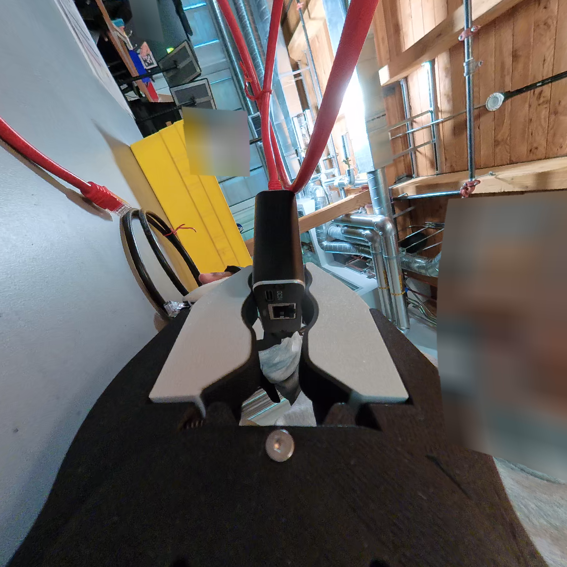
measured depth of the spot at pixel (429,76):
2.4 m
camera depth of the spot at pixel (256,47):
4.2 m
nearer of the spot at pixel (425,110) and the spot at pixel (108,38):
the spot at pixel (108,38)
